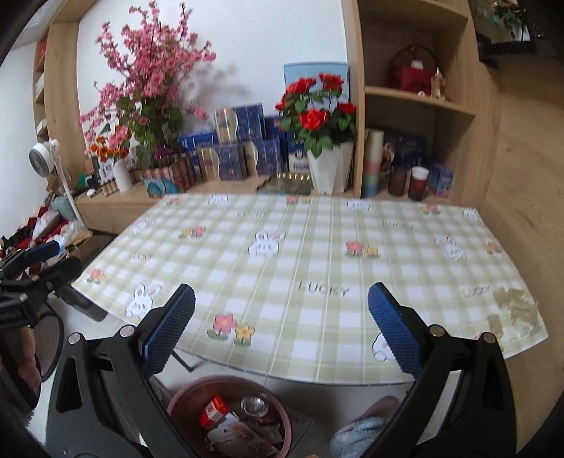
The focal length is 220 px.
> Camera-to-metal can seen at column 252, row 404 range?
0.361 m
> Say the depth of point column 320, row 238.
0.509 m
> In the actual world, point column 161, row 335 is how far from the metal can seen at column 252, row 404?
0.459 m
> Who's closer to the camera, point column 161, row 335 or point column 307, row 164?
Point column 161, row 335
